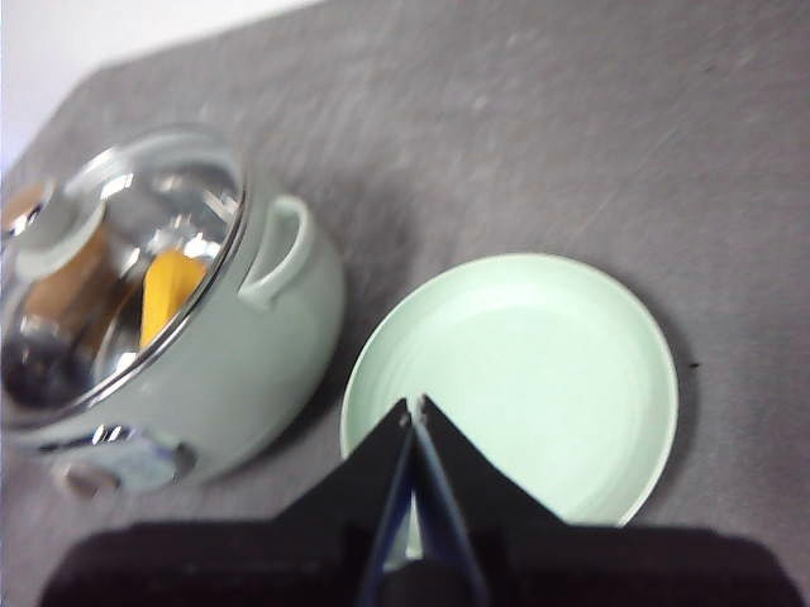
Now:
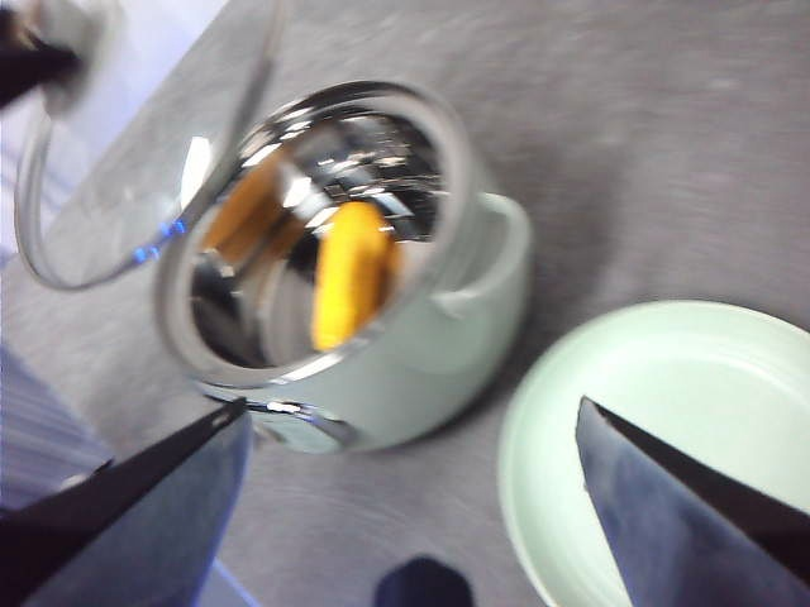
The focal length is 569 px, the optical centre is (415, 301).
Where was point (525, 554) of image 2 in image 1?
hidden
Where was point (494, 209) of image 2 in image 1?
[284, 209]
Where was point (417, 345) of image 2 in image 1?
[228, 341]
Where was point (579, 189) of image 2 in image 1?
[382, 206]
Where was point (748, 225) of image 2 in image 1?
[512, 200]
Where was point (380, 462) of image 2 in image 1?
[236, 491]
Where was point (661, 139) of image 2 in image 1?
[439, 153]
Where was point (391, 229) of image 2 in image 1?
hidden
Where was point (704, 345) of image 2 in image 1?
[492, 297]
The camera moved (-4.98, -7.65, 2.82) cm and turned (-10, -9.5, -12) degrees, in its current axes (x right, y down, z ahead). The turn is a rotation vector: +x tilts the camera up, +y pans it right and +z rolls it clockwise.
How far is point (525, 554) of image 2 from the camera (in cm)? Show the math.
Same point in image 1: hidden, so can't triangulate
Depth by eye: about 31.6 cm
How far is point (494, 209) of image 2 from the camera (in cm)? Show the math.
Same point in image 1: (284, 209)
Lens distortion: small
With the camera's turn undone = (284, 209) rotated by (10, 9.5, 12) degrees = (409, 90)
Disparity in y = 90 - 209 = -119 px
Pixels from centre = 90 - 301 = -211 px
Depth = (focal length * move down - pixels from centre * move ahead) / disparity = (569 * (-7.65) - (-211) * 2.82) / (-119) = (-4352.85 - (-595.02)) / (-119) = -3757.83 / (-119) = 31.6 cm
